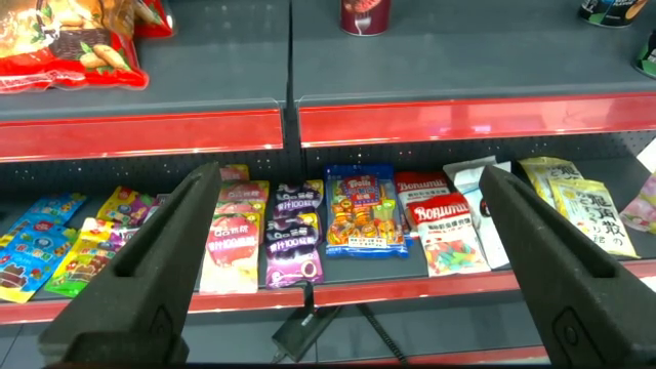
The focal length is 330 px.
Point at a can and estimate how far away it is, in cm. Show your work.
Position in the image: (361, 21)
Opposite edges: (340, 17), (388, 17)
Size in the image = 388 - 340 = 48 px
Real size ~ 5.9 cm
Distance = focal length * real size / size in the image = 330 * 5.9 / 48 = 40.6 cm
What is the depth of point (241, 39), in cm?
41.1
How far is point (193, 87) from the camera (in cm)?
33.4
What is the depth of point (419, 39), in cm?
40.3
